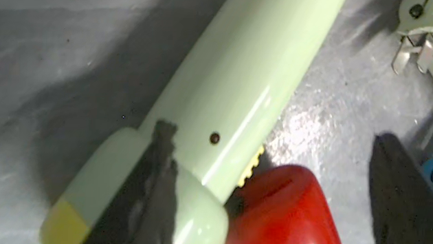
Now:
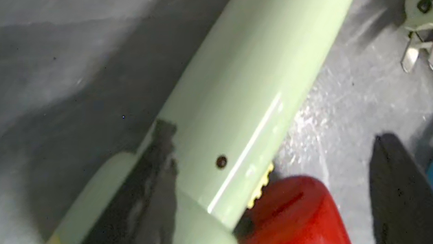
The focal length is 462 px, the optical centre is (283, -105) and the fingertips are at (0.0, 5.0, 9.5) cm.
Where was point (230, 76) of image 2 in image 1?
[226, 62]
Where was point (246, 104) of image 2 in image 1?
[239, 89]
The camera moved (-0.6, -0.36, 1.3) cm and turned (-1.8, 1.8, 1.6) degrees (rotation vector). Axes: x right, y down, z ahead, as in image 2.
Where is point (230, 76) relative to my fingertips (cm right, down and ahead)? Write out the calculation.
In image 1: (226, 62)
Lens distortion: small
With the camera's turn undone = (226, 62) rotated by (1.8, -1.8, -1.6) degrees = (216, 48)
Shift in y = 48 - 76 = -28 px
Pixels from centre = 48 - (-105) = 153 px
Depth = (focal length * move down - pixels from centre * move ahead) / shift = (462 * (-0.36) - 153 * 1.3) / (-28) = (-166.32 - 198.9) / (-28) = -365.22 / (-28) = 13.0 cm
Right of the camera: about -1.5 cm
Down from the camera: about 4.8 cm
Offset = (right, down, depth) - fingertips = (-1.5, 4.8, 13.0) - (0.0, 5.0, 9.5) = (-1.5, -0.2, 3.5) cm
Would the fingertips close on that exact spot? no
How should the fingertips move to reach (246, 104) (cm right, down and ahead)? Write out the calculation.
In image 1: (239, 89)
Lens distortion: small
With the camera's turn undone = (239, 89) rotated by (1.8, -1.8, -1.6) degrees = (230, 74)
Shift in y = 74 - 104 = -30 px
Pixels from centre = 74 - (-105) = 179 px
Depth = (focal length * move down - pixels from centre * move ahead) / shift = (462 * (-0.36) - 179 * 1.3) / (-30) = (-166.32 - 232.7) / (-30) = -399.02 / (-30) = 13.3 cm
Right of the camera: about -1.1 cm
Down from the camera: about 5.6 cm
Offset = (right, down, depth) - fingertips = (-1.1, 5.6, 13.3) - (0.0, 5.0, 9.5) = (-1.1, 0.6, 3.8) cm
Would the fingertips close on that exact spot? no
